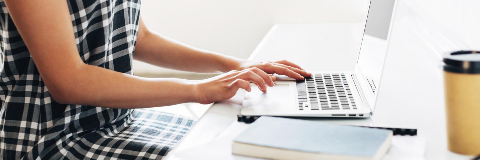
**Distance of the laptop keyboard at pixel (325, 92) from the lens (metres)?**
1.027 m

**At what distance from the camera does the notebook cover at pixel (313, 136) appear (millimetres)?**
793 mm

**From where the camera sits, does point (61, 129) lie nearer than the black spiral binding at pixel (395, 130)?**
no

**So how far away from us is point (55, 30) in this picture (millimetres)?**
910 mm

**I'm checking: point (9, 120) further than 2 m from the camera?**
no

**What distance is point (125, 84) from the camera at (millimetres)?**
980 mm

